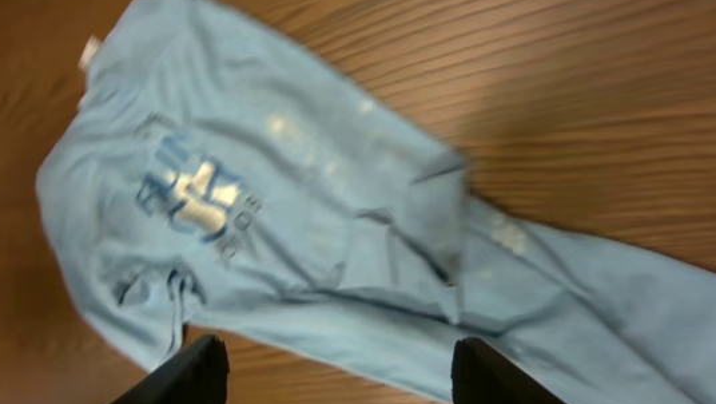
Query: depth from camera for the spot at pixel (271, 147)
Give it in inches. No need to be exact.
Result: 14 in
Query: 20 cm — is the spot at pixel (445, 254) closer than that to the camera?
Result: nope
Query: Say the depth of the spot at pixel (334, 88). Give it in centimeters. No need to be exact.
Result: 34 cm
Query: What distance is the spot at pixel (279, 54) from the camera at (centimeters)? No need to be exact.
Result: 34 cm
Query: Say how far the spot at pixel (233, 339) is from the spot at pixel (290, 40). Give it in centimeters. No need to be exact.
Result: 29 cm
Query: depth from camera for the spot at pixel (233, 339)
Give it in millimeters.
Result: 427 mm
